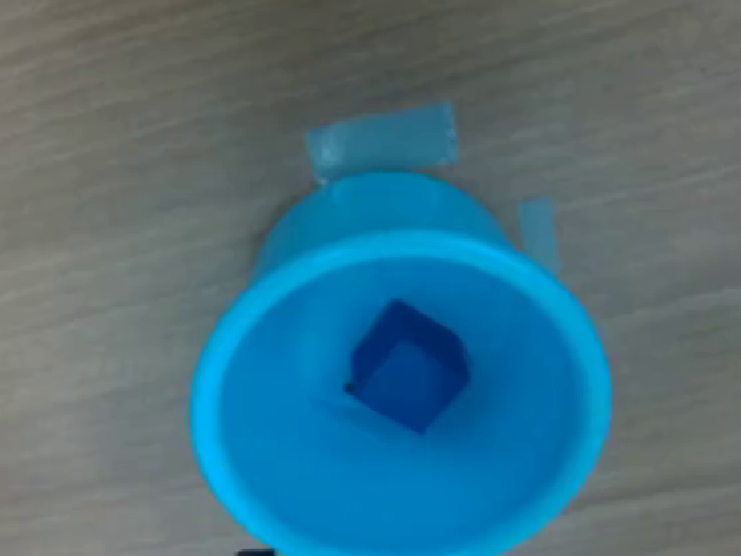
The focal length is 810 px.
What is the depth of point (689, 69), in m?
0.232
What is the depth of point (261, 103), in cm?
23.5
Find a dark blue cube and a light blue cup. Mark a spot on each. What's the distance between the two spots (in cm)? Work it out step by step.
Dark blue cube: pixel (410, 362), depth ≈ 23.7 cm
Light blue cup: pixel (359, 495), depth ≈ 23.3 cm
Gap across the image ≈ 4.0 cm
Depth gap = 23.7 - 23.3 = 0.4 cm
Total distance = sqrt(gap across the image^2 + depth gap^2) = sqrt(4.0^2 + 0.4^2) = 4.0 cm
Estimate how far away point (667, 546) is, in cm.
31.1
